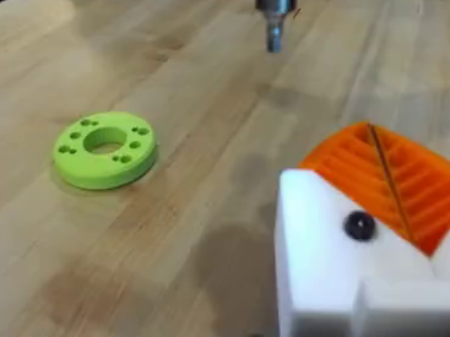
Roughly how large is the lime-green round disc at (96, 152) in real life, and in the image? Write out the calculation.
True span ≈ 8.5 cm
Edges: (54, 161), (155, 141)
Apparent span = √((155 - 54)² + (161 - 141)²) = 103 px
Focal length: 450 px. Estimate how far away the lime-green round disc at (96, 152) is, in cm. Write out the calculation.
Distance from the camera = focal length · true span / apparent span = 450 · 8.5 / 103 = 37.1 cm
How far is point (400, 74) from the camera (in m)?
0.553
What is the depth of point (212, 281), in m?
0.317
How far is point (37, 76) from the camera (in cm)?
51.7
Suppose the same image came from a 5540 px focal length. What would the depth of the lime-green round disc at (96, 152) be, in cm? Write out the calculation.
Distance from the camera = focal length · true span / apparent span = 5540 · 8.5 / 103 = 457.2 cm
